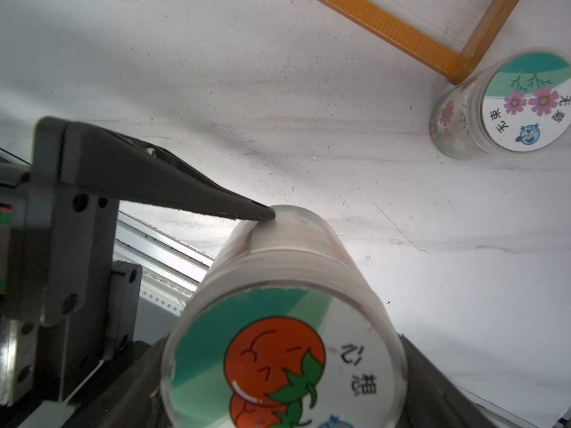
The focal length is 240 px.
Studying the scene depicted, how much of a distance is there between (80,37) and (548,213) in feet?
2.129

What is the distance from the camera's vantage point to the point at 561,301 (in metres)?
0.313

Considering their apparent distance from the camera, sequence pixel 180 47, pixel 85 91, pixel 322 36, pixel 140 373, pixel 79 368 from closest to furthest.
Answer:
pixel 140 373 → pixel 79 368 → pixel 322 36 → pixel 180 47 → pixel 85 91

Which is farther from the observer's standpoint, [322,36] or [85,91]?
[85,91]

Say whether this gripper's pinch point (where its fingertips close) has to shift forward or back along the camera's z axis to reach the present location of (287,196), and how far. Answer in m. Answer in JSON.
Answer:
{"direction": "forward", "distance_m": 0.235}

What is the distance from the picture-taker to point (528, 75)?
0.676 feet

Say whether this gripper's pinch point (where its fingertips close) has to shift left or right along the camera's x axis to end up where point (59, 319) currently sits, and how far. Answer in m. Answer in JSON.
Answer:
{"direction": "left", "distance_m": 0.082}

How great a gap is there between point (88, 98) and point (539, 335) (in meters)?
0.693

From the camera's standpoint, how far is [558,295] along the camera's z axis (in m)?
0.312

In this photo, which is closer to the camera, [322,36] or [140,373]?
[140,373]

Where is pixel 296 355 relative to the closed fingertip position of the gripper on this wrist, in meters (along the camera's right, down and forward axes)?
(0.004, -0.009, -0.020)

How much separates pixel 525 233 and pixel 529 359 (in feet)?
0.545

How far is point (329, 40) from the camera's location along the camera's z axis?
295 mm

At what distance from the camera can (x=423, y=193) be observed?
31.1 cm

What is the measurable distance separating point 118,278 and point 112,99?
0.323m

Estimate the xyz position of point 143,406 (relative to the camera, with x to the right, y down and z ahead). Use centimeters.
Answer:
(-4.3, 5.5, 7.3)

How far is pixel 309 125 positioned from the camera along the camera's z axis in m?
0.313

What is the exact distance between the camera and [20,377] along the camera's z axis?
0.289 ft

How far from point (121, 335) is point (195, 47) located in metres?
0.327

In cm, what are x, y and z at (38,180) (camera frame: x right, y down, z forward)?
(-8.0, -1.0, 7.7)

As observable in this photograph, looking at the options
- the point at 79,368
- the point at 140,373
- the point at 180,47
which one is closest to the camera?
the point at 140,373

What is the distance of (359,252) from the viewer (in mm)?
332

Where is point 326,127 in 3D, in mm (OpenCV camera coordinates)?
(53, -104, 311)

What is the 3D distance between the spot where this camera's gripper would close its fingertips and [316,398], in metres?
0.022

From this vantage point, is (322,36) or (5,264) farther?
(322,36)

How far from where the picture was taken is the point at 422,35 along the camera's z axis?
0.270m

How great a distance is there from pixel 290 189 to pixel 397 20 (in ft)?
0.713
